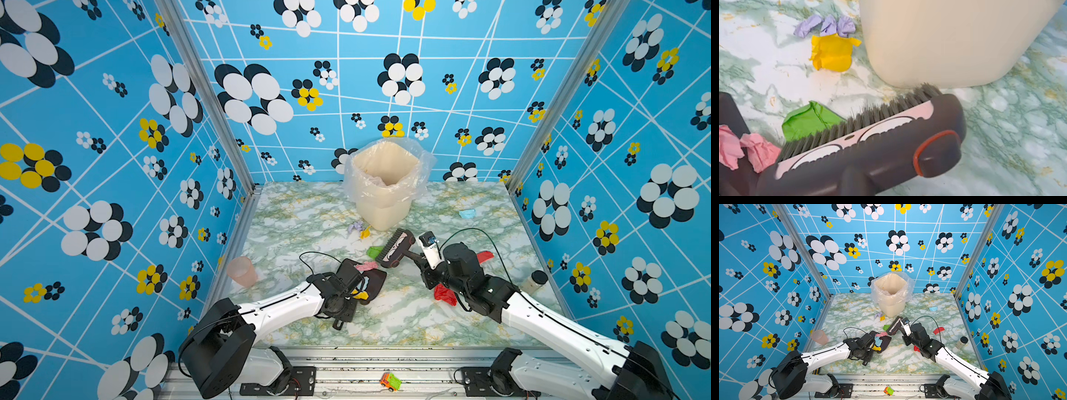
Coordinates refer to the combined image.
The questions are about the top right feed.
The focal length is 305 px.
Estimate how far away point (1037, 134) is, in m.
0.339
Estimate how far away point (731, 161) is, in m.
0.283
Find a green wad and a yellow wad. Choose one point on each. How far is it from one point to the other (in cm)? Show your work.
Green wad: pixel (807, 119), depth ~ 31.9 cm
Yellow wad: pixel (831, 53), depth ~ 34.9 cm
Offset across the image ~ 7.6 cm
Depth offset = 34.9 - 31.9 = 3.0 cm
Total distance = sqrt(offset across the image**2 + depth offset**2) = sqrt(7.6**2 + 3.0**2) = 8.2 cm
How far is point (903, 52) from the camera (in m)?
0.310
